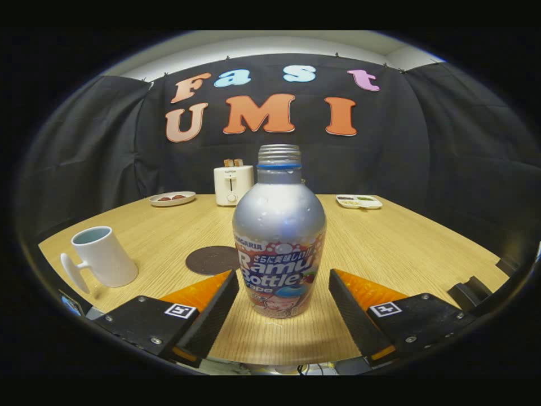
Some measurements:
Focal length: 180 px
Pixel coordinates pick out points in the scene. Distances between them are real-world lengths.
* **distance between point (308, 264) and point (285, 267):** 0.018 m
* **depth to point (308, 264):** 0.122 m
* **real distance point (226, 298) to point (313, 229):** 0.083 m
